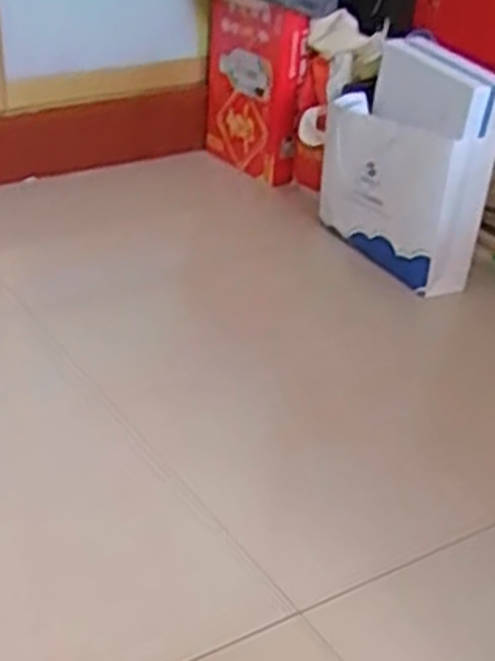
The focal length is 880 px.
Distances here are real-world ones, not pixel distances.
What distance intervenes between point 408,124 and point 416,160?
0.058 metres

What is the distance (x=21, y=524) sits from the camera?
1.381 meters

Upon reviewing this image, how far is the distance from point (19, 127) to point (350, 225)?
0.617m

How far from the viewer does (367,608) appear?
95.7cm

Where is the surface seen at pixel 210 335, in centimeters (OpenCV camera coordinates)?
(-8.0, 1.4, 185.1)

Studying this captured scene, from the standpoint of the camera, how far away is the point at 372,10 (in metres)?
1.792

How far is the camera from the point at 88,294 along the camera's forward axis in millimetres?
1780

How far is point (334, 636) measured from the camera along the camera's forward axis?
92.4 cm

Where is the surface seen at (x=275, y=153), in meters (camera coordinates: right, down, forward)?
(0.050, -0.343, 1.842)

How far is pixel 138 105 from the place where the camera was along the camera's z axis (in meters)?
1.760

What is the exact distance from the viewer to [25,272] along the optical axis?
171.1 centimetres

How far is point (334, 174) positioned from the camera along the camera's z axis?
5.410ft

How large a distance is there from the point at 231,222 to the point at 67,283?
0.352 metres

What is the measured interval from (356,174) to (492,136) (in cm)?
22.7

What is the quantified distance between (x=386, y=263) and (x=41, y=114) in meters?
0.672

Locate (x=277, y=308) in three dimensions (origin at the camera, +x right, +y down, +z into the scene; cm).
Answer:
(5.7, -3.9, 184.5)

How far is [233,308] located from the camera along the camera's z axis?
1845mm
